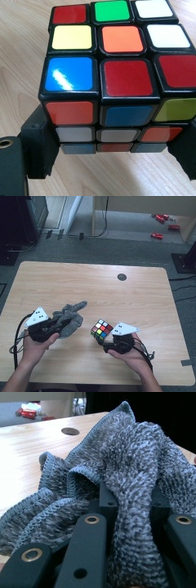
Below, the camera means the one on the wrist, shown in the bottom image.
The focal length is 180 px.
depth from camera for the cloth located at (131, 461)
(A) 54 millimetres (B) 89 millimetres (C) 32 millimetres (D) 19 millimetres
(B)

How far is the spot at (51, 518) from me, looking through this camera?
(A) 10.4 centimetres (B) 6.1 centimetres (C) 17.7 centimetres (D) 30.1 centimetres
(A)

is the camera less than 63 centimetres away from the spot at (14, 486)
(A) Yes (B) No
(A)

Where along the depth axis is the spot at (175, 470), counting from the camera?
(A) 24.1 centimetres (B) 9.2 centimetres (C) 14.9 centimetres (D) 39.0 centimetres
(B)

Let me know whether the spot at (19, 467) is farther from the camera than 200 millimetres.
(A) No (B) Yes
(B)

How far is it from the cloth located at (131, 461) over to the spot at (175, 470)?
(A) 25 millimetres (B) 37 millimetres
(A)

